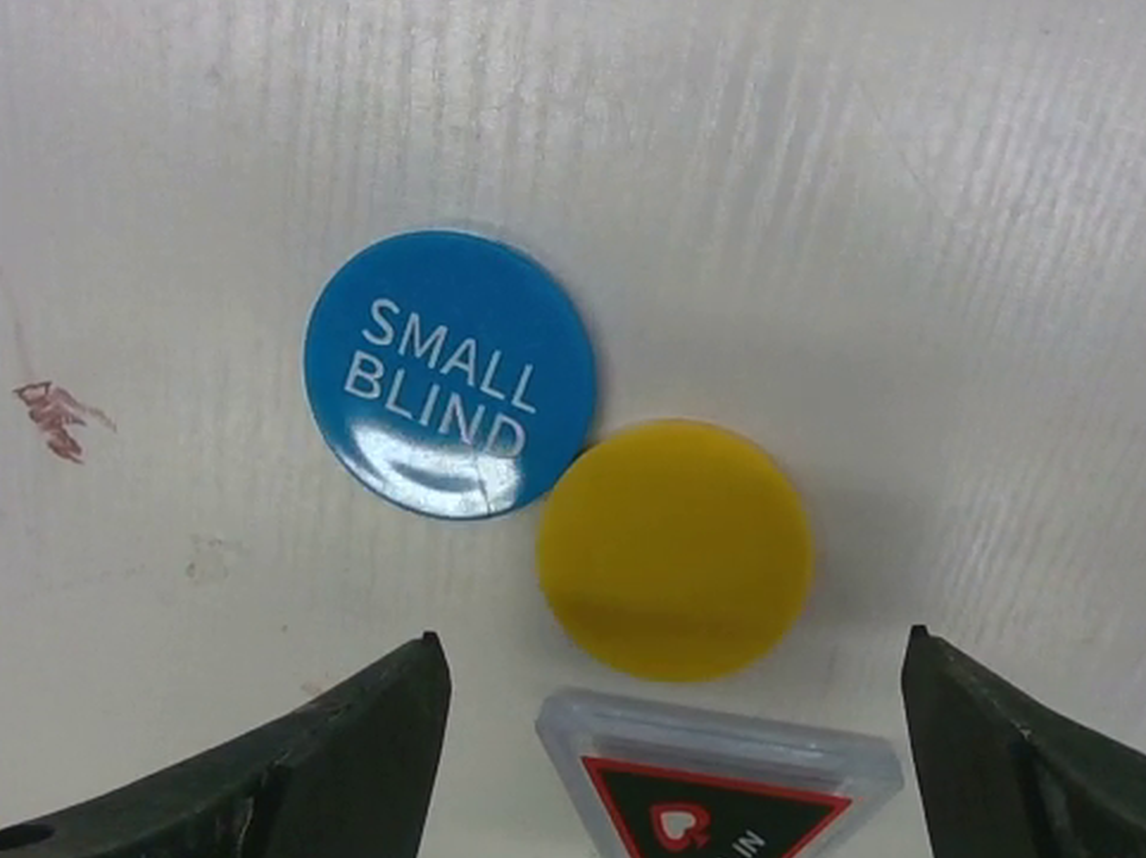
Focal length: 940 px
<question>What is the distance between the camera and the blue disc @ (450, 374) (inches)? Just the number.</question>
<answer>6.3</answer>
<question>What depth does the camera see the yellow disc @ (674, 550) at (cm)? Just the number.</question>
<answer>17.1</answer>
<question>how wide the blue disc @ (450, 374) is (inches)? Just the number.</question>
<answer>2.0</answer>
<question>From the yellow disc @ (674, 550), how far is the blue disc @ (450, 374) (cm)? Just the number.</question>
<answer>5.0</answer>
